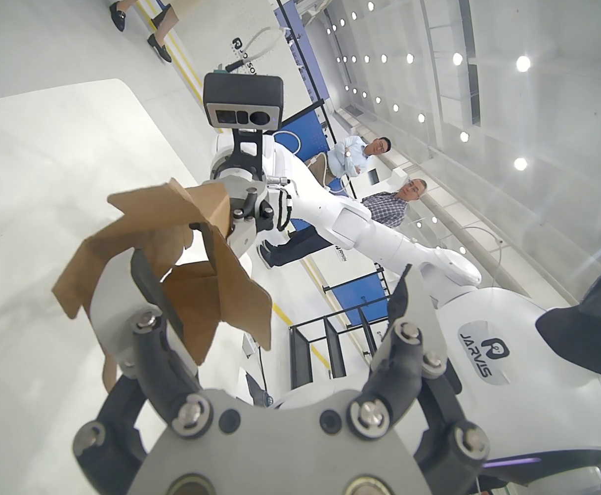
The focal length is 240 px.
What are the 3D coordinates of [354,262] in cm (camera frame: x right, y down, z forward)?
(86.2, 23.9, 386.0)

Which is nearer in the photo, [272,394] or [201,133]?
[272,394]

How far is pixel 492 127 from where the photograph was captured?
3553 mm

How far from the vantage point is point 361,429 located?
0.167 feet

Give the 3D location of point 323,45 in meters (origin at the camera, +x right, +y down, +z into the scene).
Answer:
(0.565, -4.792, 5.586)

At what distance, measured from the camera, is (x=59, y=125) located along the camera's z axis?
1.007 ft

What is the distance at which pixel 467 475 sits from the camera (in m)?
0.05

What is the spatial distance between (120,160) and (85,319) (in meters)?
0.29

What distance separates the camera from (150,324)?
0.225 ft

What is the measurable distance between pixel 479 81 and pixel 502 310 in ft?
14.72

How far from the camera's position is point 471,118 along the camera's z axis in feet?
12.82

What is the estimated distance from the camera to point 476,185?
4268 millimetres

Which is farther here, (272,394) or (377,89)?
(377,89)

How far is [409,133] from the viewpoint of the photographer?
18.089 ft

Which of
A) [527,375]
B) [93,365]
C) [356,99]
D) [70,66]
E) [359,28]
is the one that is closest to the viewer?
[93,365]

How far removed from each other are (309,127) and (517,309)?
2673 millimetres

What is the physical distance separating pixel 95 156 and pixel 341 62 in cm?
709.9

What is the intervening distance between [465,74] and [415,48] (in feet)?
3.79

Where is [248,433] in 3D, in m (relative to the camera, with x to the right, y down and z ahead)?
(-0.012, 0.044, 0.052)

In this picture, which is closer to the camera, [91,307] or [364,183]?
[91,307]

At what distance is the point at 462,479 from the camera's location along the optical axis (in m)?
0.05

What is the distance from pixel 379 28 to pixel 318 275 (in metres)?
5.08

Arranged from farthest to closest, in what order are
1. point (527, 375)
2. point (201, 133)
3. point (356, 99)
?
1. point (356, 99)
2. point (201, 133)
3. point (527, 375)
